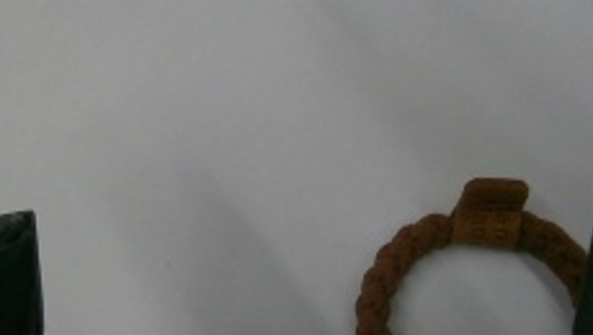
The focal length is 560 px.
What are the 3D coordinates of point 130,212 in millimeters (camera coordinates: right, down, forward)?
(-45, 12, 146)

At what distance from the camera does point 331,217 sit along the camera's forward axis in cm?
13.9

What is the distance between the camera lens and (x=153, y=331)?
0.444ft

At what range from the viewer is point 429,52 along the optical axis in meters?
0.15

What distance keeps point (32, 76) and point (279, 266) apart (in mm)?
97

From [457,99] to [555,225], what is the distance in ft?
0.13

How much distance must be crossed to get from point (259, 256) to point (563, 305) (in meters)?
0.07

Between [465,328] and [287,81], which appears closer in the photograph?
[465,328]

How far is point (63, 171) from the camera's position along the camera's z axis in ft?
0.50

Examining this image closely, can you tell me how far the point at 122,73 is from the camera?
161 mm

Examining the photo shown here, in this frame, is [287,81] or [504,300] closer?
[504,300]

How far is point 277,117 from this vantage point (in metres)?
0.15

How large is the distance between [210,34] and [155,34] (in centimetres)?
1.7

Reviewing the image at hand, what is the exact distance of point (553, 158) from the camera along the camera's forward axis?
0.451 ft

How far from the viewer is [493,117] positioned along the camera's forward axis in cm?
14.3

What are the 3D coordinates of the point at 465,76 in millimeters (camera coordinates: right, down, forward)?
(42, -23, 147)

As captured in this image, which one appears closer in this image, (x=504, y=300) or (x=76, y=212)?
(x=504, y=300)

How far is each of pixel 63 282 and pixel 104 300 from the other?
0.043 ft

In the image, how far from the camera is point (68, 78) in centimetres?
16.3

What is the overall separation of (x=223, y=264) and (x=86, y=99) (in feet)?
0.21

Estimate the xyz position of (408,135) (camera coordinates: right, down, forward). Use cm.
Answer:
(2.8, -0.8, 14.4)
